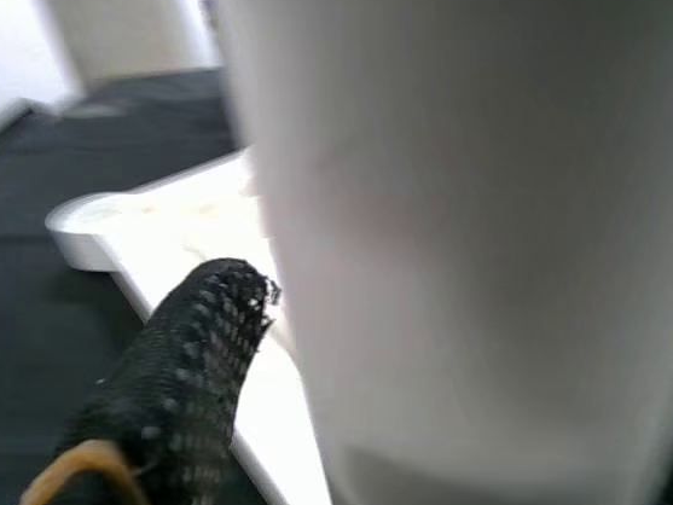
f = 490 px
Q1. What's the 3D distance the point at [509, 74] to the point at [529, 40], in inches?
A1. 0.2 in.

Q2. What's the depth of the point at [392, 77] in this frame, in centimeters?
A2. 7.5 cm.

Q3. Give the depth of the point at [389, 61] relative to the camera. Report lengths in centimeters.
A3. 7.5 cm.

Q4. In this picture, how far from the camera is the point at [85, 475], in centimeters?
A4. 5.9 cm.

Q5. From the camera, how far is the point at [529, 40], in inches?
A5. 2.7 in.

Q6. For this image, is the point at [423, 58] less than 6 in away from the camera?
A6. Yes.

